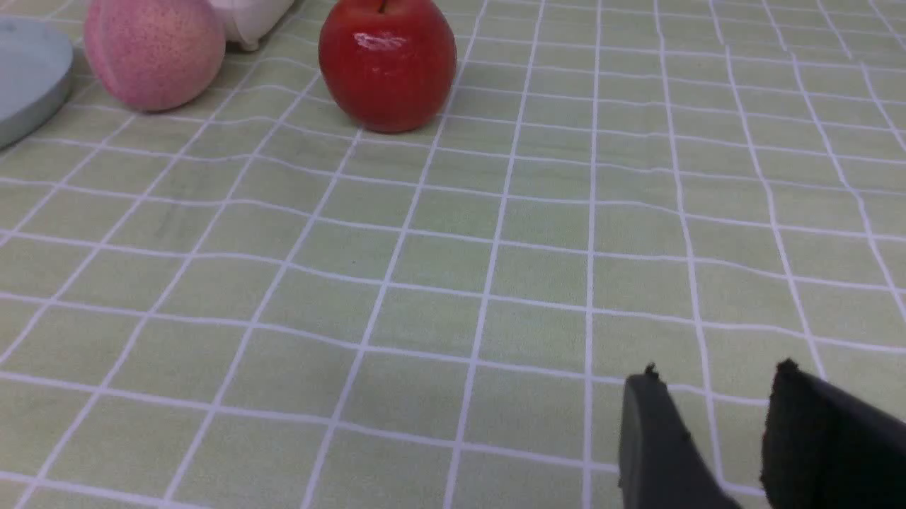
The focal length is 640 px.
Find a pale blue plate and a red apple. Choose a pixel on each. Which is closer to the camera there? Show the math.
Pale blue plate: pixel (36, 47), depth ~ 44.3 cm
Red apple: pixel (388, 43), depth ~ 35.0 cm
Depths: 35.0 < 44.3
Answer: red apple
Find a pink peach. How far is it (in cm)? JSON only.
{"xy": [156, 39], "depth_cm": 36.7}
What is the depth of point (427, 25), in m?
0.358
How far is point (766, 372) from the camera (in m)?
0.266
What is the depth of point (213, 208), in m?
0.337
